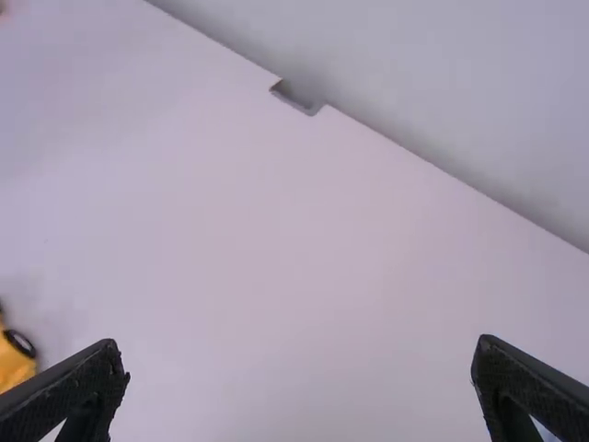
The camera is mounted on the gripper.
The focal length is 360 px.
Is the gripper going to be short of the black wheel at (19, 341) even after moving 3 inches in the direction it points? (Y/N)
Y
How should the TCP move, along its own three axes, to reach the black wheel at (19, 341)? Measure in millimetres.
left by 203 millimetres, down by 118 millimetres, forward by 127 millimetres
